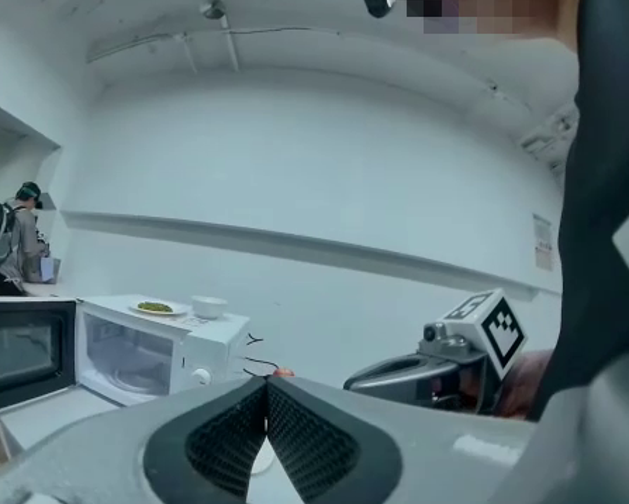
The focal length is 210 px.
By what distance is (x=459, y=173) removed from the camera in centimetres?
176.9

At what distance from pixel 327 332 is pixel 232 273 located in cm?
84.1

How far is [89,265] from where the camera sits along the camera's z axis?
4.348 ft

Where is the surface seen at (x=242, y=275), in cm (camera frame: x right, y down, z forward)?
(-53.2, 17.1, 151.6)

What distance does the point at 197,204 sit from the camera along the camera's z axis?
4.710ft

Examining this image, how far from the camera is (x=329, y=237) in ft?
4.960

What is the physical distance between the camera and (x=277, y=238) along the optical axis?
1.590 metres

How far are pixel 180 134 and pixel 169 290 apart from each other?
1362mm

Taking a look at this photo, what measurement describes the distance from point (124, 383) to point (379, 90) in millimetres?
2627

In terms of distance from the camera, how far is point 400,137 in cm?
173.8

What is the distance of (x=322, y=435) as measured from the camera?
6.1 centimetres

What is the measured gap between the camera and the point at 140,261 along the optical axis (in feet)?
4.637

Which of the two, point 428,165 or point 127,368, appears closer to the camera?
point 127,368

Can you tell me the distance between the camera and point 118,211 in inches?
53.13

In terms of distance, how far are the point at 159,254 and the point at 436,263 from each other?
2.218 m

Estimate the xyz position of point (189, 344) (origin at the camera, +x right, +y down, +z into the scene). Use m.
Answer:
(-0.235, 0.177, 0.338)

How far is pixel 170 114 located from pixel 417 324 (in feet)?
9.271

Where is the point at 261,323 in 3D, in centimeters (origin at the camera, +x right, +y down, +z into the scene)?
(-38.6, 52.8, 148.3)

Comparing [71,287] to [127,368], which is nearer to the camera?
[127,368]

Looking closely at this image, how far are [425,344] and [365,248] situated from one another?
53.30 inches
